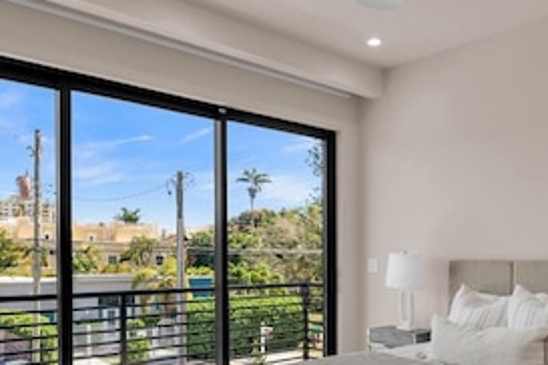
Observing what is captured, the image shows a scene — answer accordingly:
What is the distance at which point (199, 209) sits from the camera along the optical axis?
4612mm

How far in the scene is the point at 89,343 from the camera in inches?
155

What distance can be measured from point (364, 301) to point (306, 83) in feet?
6.81

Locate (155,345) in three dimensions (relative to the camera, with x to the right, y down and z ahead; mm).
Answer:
(-907, 1270, 4335)

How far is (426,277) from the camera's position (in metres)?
4.60

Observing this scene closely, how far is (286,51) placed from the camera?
4604mm

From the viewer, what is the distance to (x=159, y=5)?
393 cm

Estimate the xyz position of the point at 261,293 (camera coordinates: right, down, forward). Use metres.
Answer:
(-0.10, 0.98, 4.92)

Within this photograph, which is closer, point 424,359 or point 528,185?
point 424,359

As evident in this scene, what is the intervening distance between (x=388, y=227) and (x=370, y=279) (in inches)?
21.4

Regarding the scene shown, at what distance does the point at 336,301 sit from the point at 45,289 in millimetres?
2579

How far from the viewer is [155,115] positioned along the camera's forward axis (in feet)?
14.7

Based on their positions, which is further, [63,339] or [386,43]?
[386,43]

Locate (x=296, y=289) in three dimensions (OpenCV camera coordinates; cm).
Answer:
(21, 100, 517)

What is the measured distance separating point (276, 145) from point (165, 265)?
1479mm

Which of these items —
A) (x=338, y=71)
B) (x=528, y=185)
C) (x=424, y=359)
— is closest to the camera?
(x=424, y=359)

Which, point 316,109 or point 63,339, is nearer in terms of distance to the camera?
point 63,339

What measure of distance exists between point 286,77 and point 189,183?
48.3 inches

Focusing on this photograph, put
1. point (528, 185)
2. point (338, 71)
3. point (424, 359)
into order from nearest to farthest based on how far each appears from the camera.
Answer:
point (424, 359) → point (528, 185) → point (338, 71)

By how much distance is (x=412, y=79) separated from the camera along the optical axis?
513 centimetres

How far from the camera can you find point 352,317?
208 inches

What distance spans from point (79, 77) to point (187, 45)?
80cm

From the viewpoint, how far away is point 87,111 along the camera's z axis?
410cm
